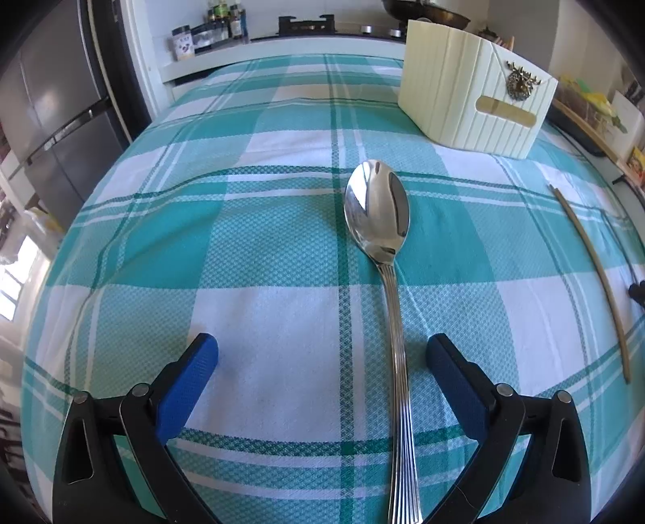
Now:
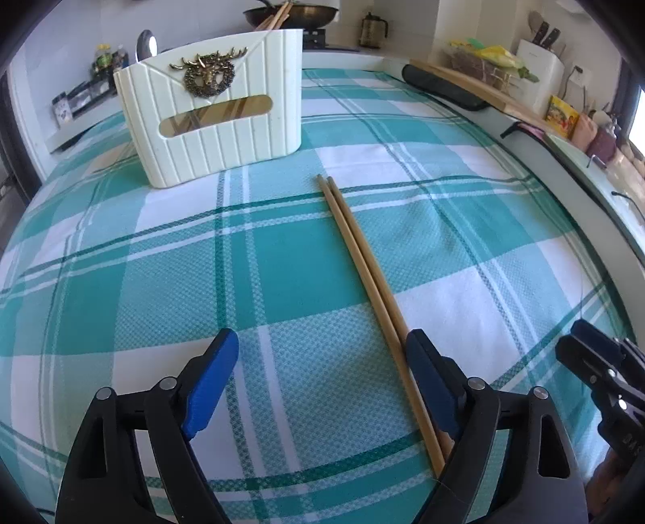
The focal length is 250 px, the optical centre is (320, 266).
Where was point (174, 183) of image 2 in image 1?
[458, 146]
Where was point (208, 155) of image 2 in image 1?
[491, 138]
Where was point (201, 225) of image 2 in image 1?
[510, 195]
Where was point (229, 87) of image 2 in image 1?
[525, 100]
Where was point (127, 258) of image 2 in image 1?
[462, 199]
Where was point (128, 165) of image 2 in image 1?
[364, 107]
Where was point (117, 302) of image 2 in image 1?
[478, 237]
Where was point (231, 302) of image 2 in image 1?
[556, 257]
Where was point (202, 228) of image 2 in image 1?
[513, 198]
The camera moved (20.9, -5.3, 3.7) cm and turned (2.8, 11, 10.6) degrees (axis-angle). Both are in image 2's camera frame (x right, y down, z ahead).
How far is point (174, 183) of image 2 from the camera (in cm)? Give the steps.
In image 1: (458, 146)
Lens distortion: too large to triangulate
Estimated depth ≈ 19.1 cm
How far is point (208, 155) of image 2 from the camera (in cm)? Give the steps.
In image 1: (491, 138)
Lens distortion: too large to triangulate
Estimated depth ≈ 18.7 cm
